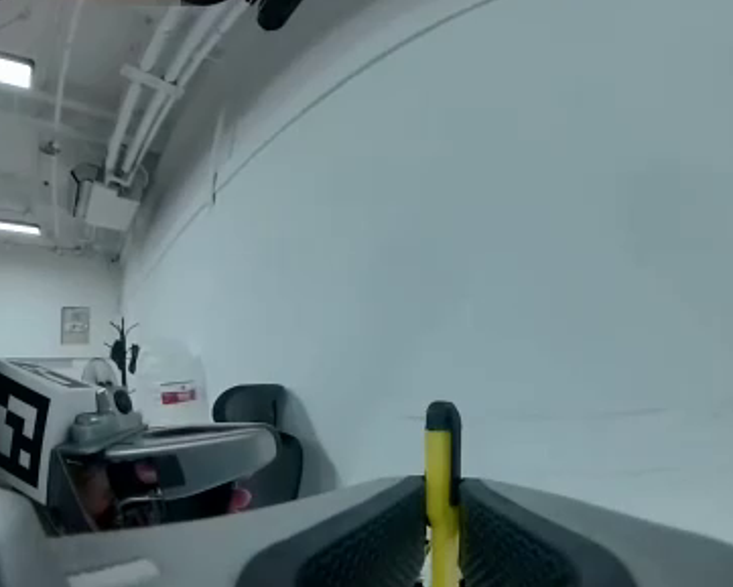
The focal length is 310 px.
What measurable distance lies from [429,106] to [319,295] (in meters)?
0.600

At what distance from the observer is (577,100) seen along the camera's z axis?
484 millimetres

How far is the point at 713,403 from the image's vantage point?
0.842 feet

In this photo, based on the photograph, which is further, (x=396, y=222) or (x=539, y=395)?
(x=396, y=222)

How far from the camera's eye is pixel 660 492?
0.913 feet

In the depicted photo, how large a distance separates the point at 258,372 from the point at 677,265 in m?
1.228

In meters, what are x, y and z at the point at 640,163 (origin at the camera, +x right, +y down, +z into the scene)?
(0.468, -0.254, 0.392)

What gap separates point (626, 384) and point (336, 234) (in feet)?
2.628

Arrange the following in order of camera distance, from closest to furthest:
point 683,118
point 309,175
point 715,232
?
point 715,232 → point 683,118 → point 309,175

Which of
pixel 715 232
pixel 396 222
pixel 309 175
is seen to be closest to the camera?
pixel 715 232

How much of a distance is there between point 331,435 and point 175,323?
5.369ft

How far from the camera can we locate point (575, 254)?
0.457 metres

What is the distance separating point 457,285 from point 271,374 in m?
0.741

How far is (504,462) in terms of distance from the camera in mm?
479

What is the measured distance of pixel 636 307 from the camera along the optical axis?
1.222 feet

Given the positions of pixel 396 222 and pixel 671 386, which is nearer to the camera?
pixel 671 386

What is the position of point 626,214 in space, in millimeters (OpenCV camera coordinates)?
(435, -153, 403)

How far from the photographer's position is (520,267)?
525 millimetres

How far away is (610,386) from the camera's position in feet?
1.246

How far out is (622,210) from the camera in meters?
0.408

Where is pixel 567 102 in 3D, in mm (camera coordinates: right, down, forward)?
(388, -415, 499)

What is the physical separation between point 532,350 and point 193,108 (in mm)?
3474

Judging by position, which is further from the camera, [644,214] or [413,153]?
[413,153]
